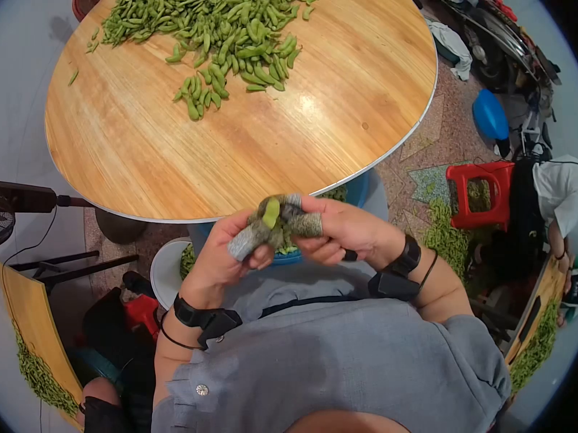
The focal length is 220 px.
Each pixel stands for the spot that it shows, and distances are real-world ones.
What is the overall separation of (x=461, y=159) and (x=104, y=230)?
2.366 m

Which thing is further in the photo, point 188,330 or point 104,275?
point 104,275

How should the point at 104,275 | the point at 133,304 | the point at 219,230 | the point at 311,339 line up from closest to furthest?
the point at 311,339 → the point at 219,230 → the point at 133,304 → the point at 104,275

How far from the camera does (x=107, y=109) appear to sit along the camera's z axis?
289mm

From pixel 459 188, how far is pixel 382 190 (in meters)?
0.870

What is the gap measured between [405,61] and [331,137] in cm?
26.9

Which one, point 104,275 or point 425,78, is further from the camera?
point 104,275

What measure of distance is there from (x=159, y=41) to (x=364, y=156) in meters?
0.477

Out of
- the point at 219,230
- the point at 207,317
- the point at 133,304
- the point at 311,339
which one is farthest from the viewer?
the point at 133,304

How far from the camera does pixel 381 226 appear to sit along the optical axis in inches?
9.46

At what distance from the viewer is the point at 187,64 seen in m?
0.301

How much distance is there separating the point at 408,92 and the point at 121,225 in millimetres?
1384

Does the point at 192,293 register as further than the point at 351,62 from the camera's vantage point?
No

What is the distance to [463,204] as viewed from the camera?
99.9 centimetres

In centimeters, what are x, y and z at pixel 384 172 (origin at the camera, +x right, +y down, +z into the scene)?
(52.3, -23.2, 111.0)

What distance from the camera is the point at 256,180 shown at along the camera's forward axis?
0.312 meters

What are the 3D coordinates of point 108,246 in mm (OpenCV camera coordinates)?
(-1103, 202, 1021)

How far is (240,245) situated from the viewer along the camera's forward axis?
0.746 ft

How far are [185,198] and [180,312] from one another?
16.8 cm

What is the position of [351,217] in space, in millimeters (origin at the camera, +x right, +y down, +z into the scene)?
(65, 1, 225)

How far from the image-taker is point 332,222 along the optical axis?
221mm

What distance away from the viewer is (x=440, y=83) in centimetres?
112.9

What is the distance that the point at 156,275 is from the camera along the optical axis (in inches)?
26.58
